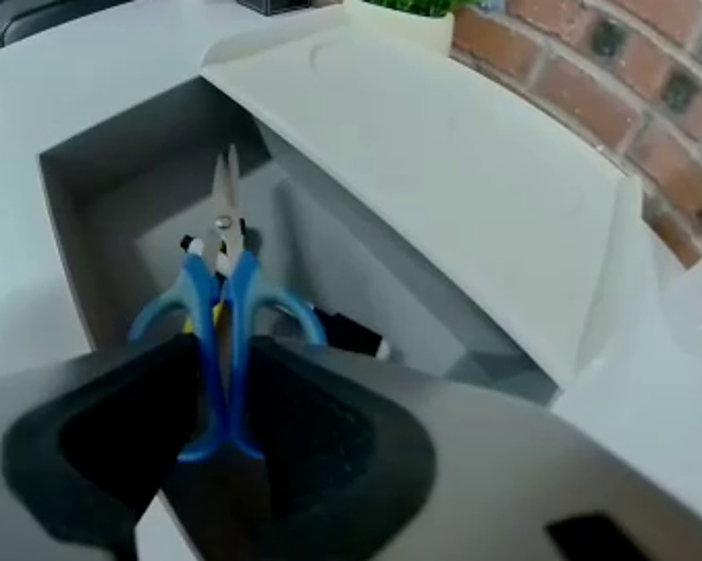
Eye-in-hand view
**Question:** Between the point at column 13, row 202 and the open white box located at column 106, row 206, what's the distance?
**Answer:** 9.3 cm

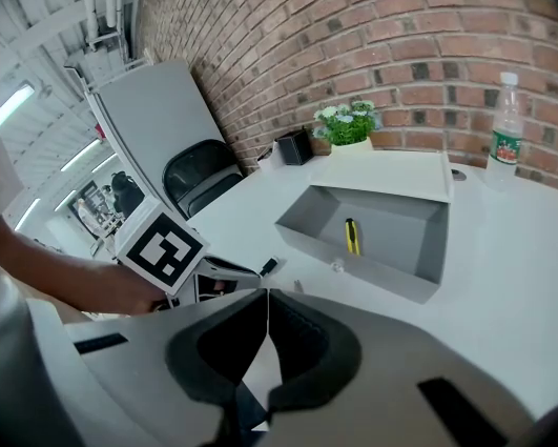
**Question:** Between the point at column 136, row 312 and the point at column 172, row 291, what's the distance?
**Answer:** 7.4 cm

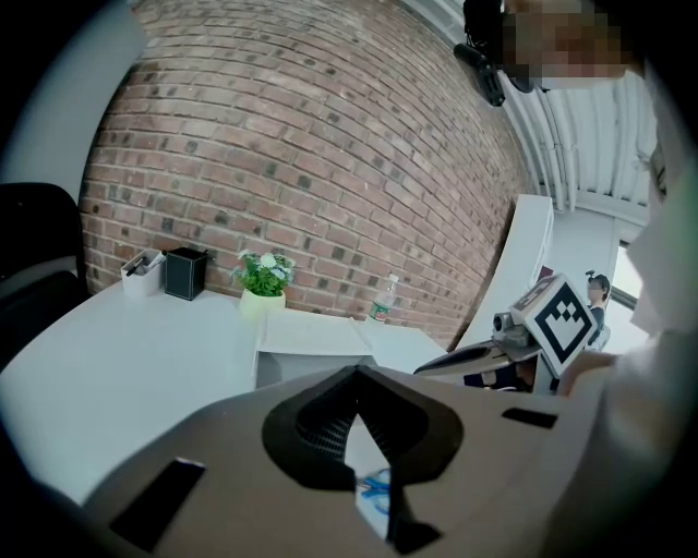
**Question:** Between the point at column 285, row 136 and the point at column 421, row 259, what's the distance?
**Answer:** 70.2 cm

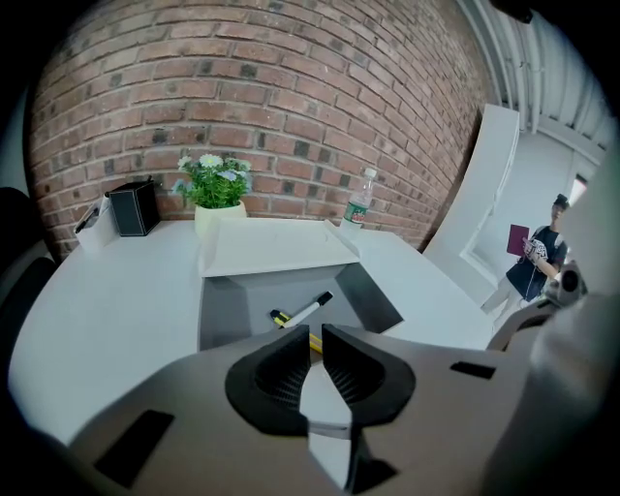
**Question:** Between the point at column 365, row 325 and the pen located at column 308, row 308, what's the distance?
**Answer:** 10.1 cm

